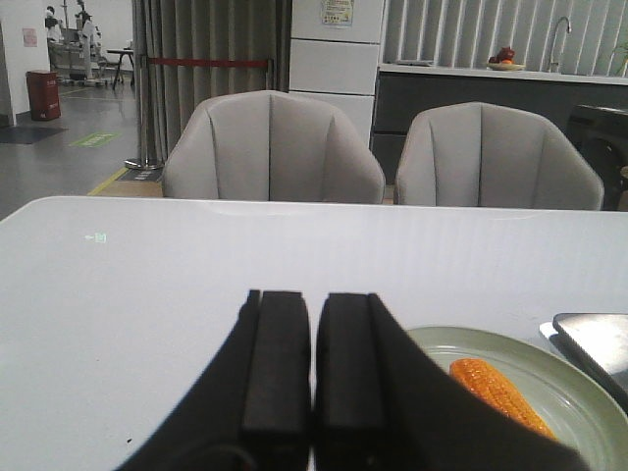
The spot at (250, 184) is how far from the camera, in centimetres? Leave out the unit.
114.7
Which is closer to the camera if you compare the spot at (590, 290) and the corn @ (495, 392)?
corn @ (495, 392)
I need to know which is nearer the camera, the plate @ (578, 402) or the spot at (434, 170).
plate @ (578, 402)
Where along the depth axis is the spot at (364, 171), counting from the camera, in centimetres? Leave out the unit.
109.2
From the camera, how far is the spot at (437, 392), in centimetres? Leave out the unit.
7.6
